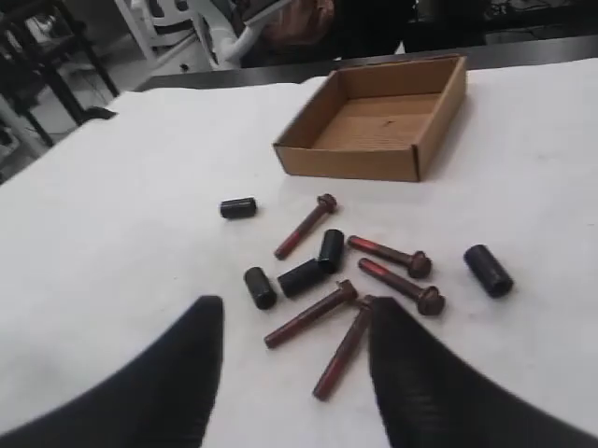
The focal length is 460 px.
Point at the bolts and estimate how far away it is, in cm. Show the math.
Pixel: (311, 314)
Edge pixels: (264, 341), (353, 287)
Apparent span = √((353 − 264)² + (341 − 287)²) = 104 px
Real span ≈ 7.4 cm
Distance = focal length × real span ÷ apparent span = 460 × 7.4 ÷ 104 = 32.7 cm
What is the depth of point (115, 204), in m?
0.562
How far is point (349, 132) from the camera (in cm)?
50.9
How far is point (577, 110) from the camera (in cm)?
41.0
